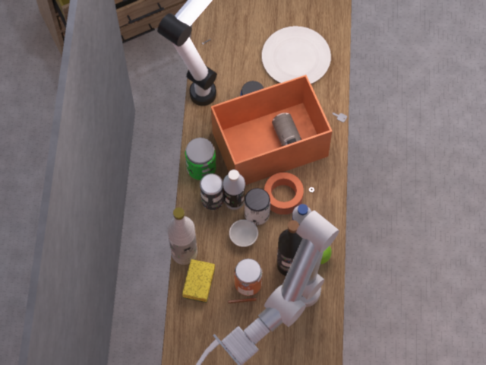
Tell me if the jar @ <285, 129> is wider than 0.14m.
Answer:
No.
